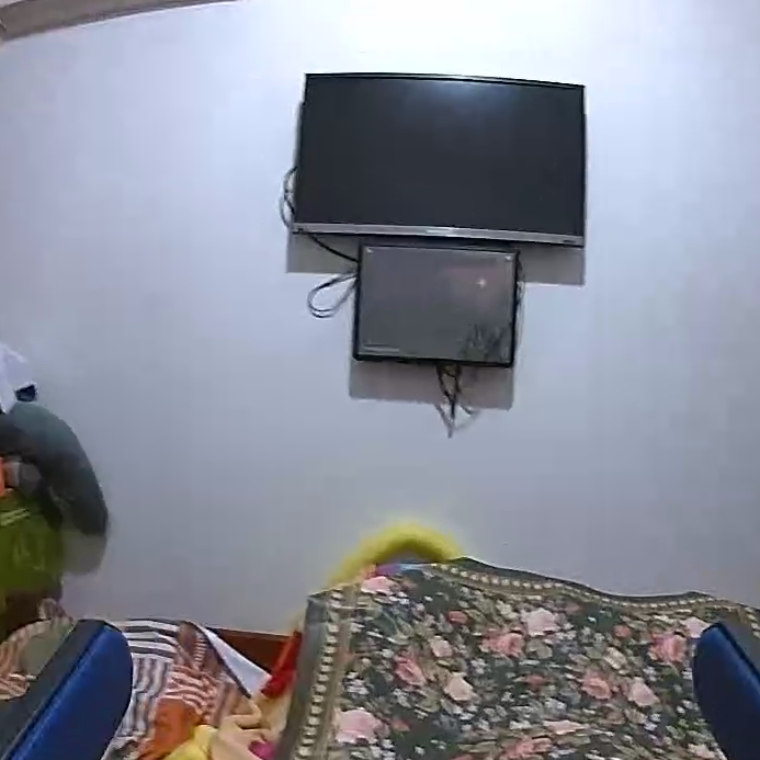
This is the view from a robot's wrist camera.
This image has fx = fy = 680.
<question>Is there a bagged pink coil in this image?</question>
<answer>no</answer>
<question>Find a small monitor. Give the pixel, then the depth in m.</question>
<answer>(437, 305), 1.57 m</answer>
